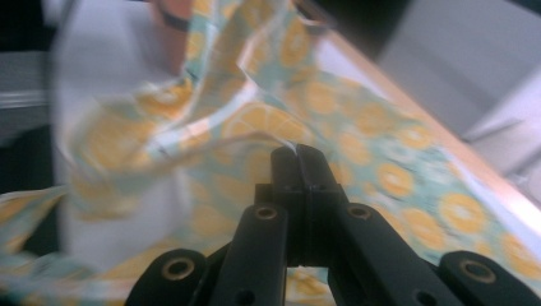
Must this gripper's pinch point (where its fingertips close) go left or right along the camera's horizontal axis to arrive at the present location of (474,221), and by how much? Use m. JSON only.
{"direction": "right", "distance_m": 0.222}

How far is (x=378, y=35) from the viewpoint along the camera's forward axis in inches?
66.31

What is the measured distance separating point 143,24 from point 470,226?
0.54 metres

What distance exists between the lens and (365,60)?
0.63m

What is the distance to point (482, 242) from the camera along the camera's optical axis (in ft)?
0.97

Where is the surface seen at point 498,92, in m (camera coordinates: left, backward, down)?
(-1.119, -1.349, -0.296)

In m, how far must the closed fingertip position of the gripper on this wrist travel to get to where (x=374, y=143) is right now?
0.29

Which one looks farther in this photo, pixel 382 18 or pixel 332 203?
pixel 382 18

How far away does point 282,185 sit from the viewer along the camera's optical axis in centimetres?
8.3

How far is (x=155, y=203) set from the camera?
0.24 m

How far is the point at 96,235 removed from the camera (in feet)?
0.71

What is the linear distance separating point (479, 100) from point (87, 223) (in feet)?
5.70

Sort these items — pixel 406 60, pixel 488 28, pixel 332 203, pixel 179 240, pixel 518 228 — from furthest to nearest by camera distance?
pixel 406 60, pixel 488 28, pixel 518 228, pixel 179 240, pixel 332 203

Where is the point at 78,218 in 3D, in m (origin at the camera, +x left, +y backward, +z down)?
(0.155, -0.223, 0.053)

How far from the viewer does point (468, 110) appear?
146.1 cm

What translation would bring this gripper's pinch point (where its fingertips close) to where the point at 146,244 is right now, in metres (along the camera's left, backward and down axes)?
(0.109, -0.110, 0.067)

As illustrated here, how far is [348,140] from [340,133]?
16 millimetres

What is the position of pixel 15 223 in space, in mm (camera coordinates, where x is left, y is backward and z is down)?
(190, -206, 53)

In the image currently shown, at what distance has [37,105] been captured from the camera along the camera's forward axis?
296 mm

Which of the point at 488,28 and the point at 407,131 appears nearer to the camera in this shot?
the point at 407,131

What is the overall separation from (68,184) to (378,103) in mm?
398

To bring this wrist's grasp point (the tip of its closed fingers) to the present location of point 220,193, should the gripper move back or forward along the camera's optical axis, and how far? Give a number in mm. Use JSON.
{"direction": "forward", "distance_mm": 136}

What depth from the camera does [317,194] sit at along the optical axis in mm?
78

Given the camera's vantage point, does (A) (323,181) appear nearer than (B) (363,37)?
Yes

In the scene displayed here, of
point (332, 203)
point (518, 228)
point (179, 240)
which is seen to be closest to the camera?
point (332, 203)

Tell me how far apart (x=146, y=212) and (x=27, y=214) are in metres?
0.08

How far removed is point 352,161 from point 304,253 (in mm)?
276
